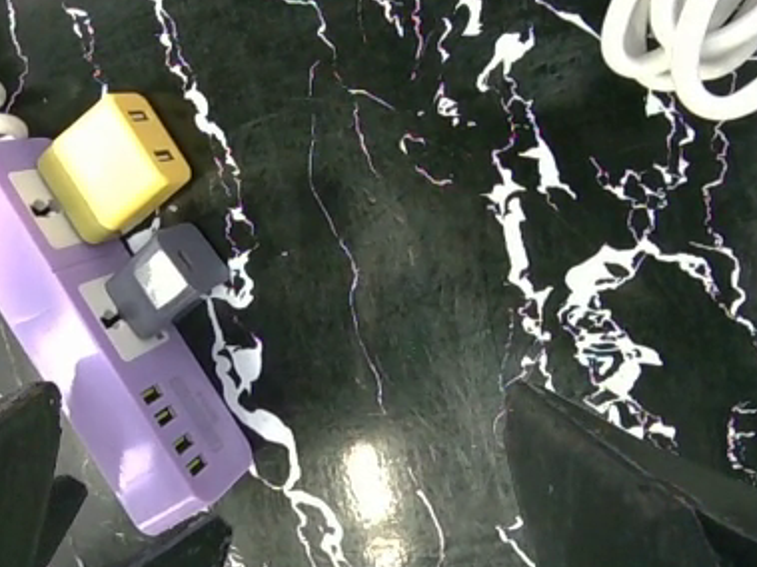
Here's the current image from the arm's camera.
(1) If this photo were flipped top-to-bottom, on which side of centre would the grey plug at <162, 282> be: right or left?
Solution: Left.
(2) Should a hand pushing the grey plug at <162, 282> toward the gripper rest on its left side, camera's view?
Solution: Yes.
